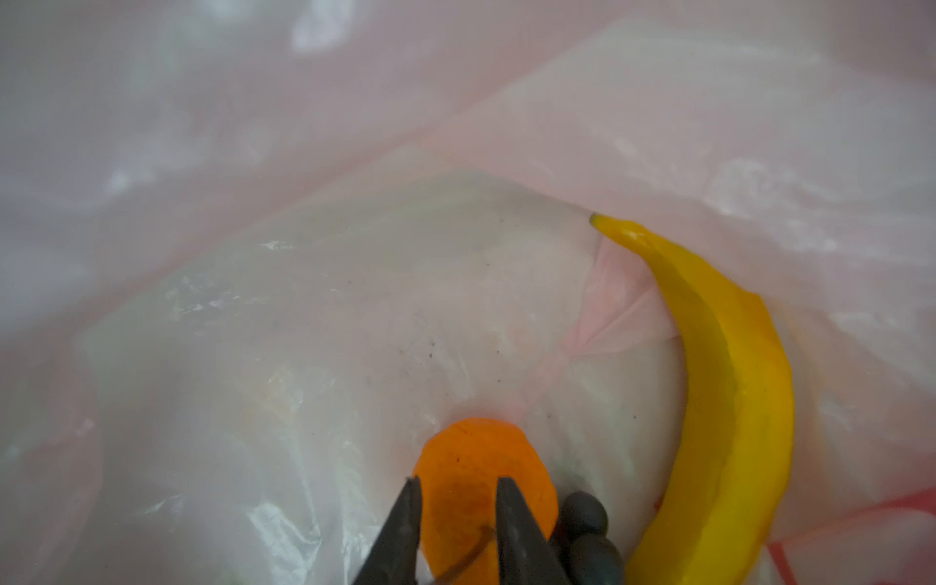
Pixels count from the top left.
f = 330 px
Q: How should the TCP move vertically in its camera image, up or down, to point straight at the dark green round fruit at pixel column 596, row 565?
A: down
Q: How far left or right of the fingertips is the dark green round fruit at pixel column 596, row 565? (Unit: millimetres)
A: 49 millimetres right
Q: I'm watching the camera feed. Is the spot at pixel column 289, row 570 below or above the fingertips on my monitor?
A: below
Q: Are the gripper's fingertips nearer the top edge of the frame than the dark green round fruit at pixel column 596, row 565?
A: yes
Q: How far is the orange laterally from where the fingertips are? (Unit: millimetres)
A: 10 millimetres right
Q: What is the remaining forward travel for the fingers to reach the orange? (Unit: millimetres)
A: 19 millimetres
